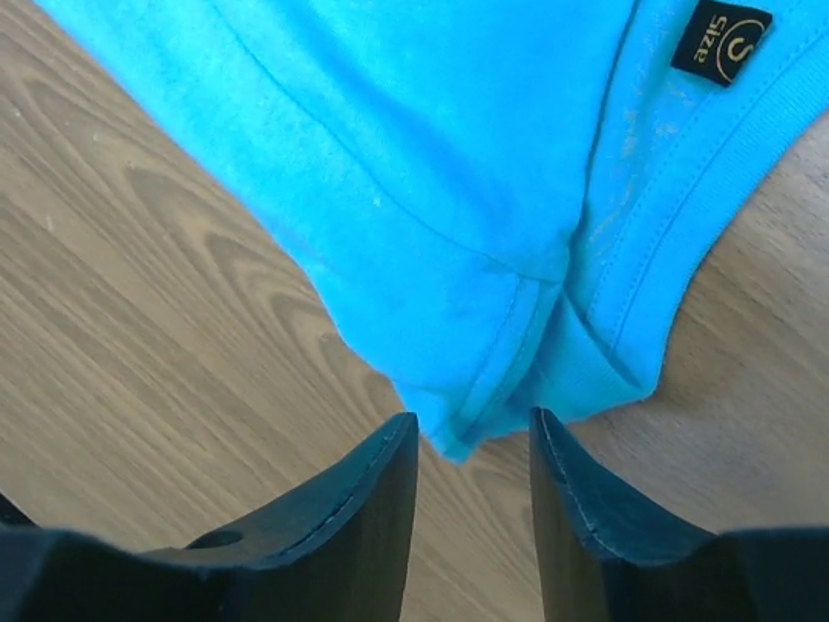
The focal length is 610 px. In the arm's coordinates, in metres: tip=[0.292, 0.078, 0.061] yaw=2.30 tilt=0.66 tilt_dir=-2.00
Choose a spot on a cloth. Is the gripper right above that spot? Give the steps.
Cloth: pixel (492, 173)
Going straight down, the gripper lands at: (484, 410)
Error right in the picture ≈ -0.001 m
Error up in the picture ≈ 0.059 m
Picture right, in the arm's axes = (cos(yaw), sin(yaw)) = (cos(2.30), sin(2.30)) = (-0.666, 0.746)
Picture up, in the arm's axes = (-sin(yaw), cos(yaw)) = (-0.746, -0.666)
Move = error right · picture right + error up · picture up = -0.001 · (-0.666, 0.746) + 0.059 · (-0.746, -0.666) = (-0.043, -0.040) m
Target = tip + move = (0.292, 0.078) + (-0.043, -0.040) = (0.249, 0.038) m
Distance to move = √((-0.043)² + (-0.040)²) = 0.059 m
Lined up (within 0.02 m)? 0.059 ≥ 0.02, so no
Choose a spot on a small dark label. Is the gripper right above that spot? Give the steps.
Small dark label: pixel (720, 39)
Going straight down, the gripper lands at: (484, 410)
Error right in the picture ≈ 0.051 m
Error up in the picture ≈ 0.087 m
Picture right, in the arm's axes = (cos(yaw), sin(yaw)) = (cos(2.30), sin(2.30)) = (-0.666, 0.746)
Picture up, in the arm's axes = (-sin(yaw), cos(yaw)) = (-0.746, -0.666)
Move = error right · picture right + error up · picture up = 0.051 · (-0.666, 0.746) + 0.087 · (-0.746, -0.666) = (-0.099, -0.020) m
Target = tip + move = (0.292, 0.078) + (-0.099, -0.020) = (0.193, 0.058) m
Distance to move = √((-0.099)² + (-0.020)²) = 0.101 m
Lined up (within 0.02 m)? 0.101 ≥ 0.02, so no
